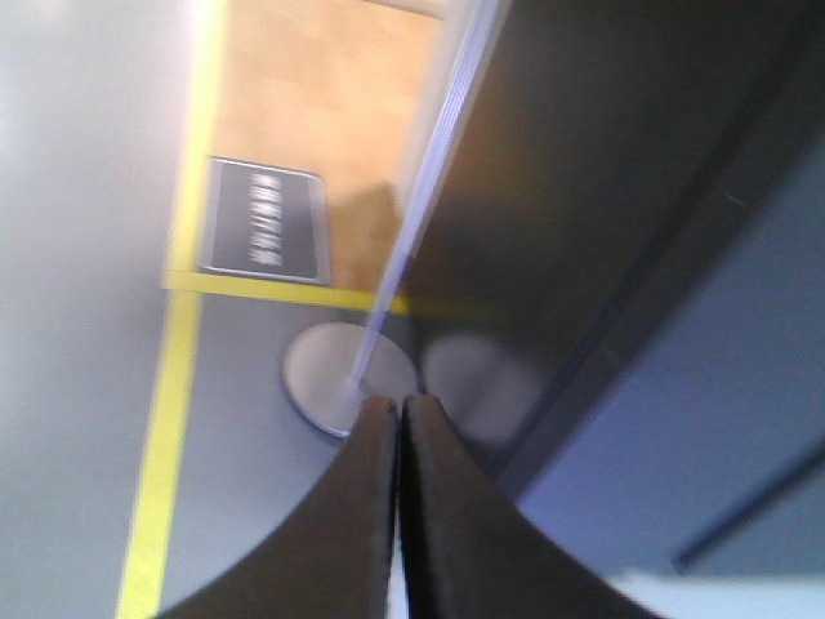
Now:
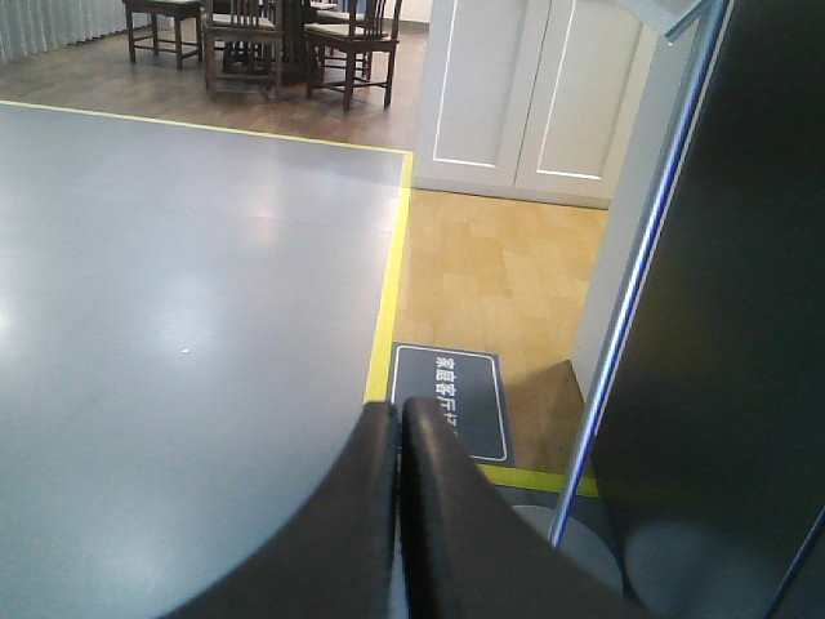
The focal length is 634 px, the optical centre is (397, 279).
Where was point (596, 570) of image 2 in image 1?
[397, 376]
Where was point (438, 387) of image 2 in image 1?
[257, 206]
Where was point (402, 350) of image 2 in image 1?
[217, 164]
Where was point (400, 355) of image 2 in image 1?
[214, 169]
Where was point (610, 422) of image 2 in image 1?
[421, 245]
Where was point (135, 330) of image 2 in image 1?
out of view
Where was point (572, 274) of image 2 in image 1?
[400, 88]
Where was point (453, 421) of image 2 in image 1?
[271, 241]
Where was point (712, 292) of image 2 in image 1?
[522, 131]
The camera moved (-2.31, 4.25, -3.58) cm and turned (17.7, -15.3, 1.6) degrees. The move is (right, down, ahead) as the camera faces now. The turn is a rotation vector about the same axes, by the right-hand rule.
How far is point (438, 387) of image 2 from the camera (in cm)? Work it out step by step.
In image 1: (257, 206)
Lens distortion: small
Without the rotation = (257, 206) rotated by (-17.7, 15.3, -1.6) degrees = (430, 406)
Parallax in y = 406 - 387 = 19 px
Pixels from centre = 406 - 279 = 127 px
Depth = (focal length · move down - pixels from centre · move ahead) / parallax = (634 · 4.25 - 127 · (-3.58)) / 19 = (2694.5 - (-454.66)) / 19 = 3149.16 / 19 = 165.7 cm
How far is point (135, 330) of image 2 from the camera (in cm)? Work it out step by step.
In image 1: out of view, so can't triangulate
Depth by eye ≈ 178.2 cm
